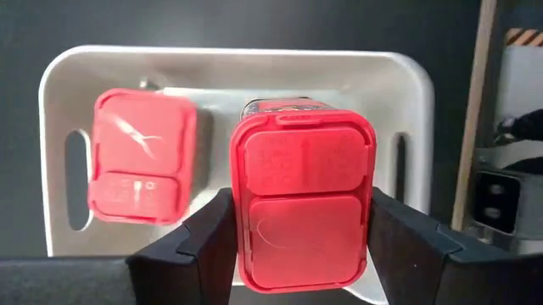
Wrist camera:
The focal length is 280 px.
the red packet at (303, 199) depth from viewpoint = 0.092 m
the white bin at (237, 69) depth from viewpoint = 0.164 m
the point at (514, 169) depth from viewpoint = 0.204 m
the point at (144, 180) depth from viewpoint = 0.132 m
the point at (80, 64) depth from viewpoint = 0.135 m
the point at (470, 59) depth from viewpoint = 0.227 m
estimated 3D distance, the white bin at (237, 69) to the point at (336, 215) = 0.110 m
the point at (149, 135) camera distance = 0.131 m
